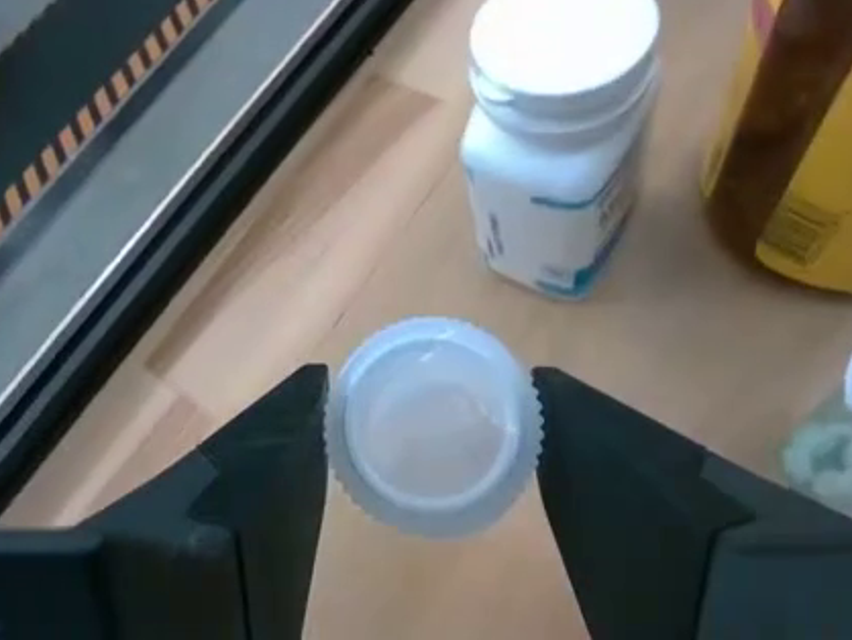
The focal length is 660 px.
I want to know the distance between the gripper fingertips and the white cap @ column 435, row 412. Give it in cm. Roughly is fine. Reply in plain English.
The Euclidean distance from the gripper fingertips to the white cap @ column 435, row 412 is 1 centimeter.
